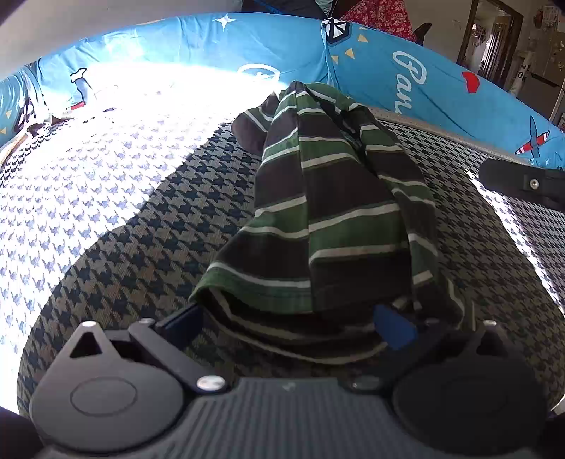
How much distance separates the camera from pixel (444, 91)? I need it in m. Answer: 0.413
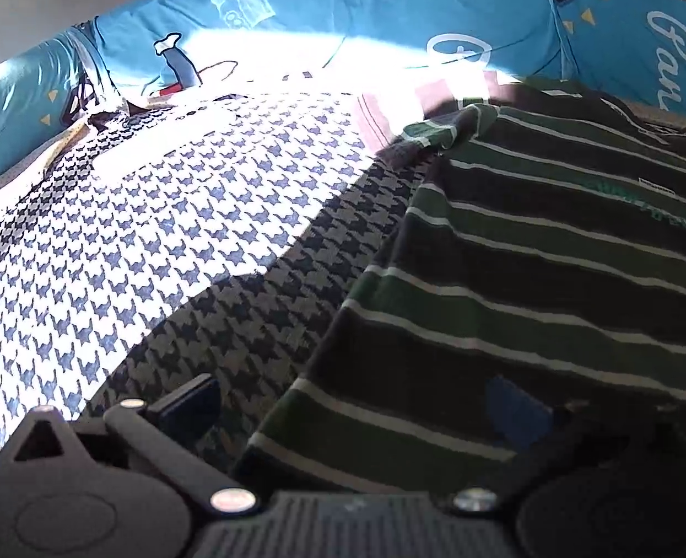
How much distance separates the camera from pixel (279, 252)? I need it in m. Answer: 0.268
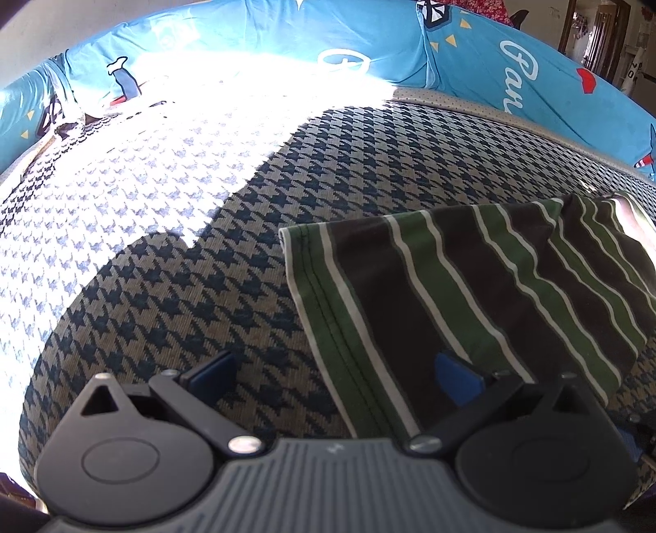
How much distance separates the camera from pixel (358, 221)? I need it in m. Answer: 0.211
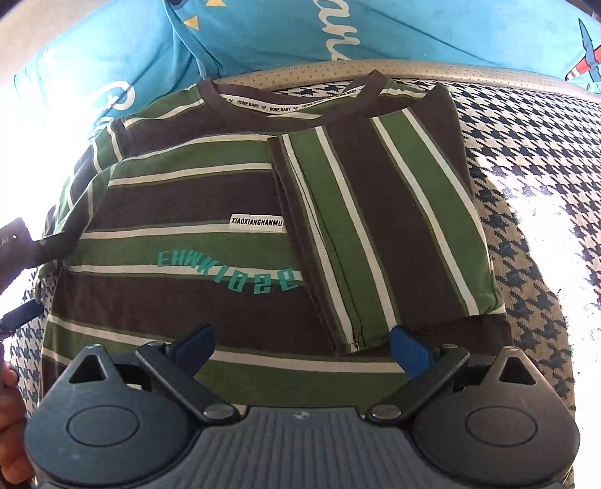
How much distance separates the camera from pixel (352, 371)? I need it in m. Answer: 0.143
